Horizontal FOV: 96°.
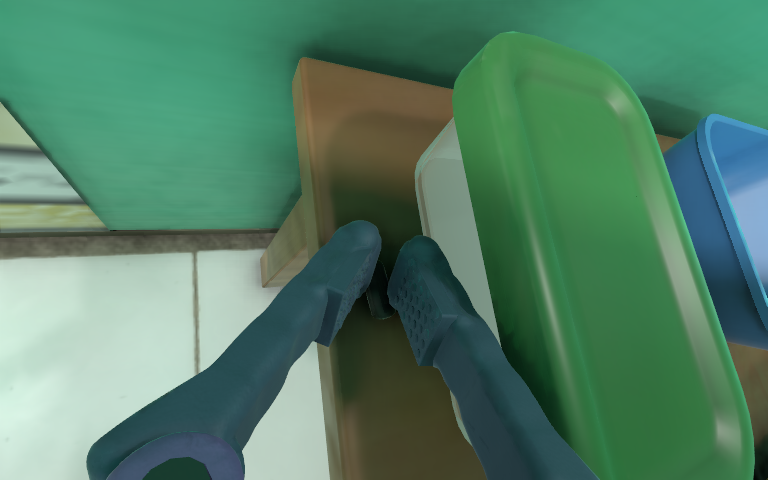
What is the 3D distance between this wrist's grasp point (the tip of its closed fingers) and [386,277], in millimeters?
10

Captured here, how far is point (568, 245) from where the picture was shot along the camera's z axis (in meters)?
0.11

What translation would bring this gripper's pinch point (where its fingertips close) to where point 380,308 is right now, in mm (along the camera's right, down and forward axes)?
(-2, 19, 1)

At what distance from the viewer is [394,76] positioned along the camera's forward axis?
201 millimetres

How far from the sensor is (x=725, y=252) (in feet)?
0.62

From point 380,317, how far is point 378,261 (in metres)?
0.02

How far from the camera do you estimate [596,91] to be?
0.14m

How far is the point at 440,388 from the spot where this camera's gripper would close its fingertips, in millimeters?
62

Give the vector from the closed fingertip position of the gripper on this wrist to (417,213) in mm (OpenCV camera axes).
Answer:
(16, -20, 32)

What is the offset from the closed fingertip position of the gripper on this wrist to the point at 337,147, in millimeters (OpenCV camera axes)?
(-21, -49, 21)

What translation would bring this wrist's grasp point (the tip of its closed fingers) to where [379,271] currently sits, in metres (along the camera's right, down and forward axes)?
(-0.002, 0.005, 0.005)

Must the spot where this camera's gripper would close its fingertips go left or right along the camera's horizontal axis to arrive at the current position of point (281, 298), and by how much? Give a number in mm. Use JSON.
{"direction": "left", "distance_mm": 26}

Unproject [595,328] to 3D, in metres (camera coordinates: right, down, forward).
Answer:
(0.064, 0.027, 0.106)

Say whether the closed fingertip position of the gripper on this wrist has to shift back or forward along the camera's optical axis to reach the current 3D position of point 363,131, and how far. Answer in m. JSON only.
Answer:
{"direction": "forward", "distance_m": 0.030}

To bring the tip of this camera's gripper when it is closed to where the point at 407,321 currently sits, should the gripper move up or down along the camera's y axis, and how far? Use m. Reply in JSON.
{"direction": "down", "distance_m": 0.020}

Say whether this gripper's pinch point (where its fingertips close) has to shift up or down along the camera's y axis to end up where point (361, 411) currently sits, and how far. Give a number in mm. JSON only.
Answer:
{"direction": "down", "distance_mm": 57}

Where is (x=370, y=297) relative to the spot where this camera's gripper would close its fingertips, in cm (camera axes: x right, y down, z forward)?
(-0.6, 1.5, 0.4)

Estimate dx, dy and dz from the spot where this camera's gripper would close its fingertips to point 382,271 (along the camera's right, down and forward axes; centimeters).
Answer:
(-0.1, 0.5, 0.5)
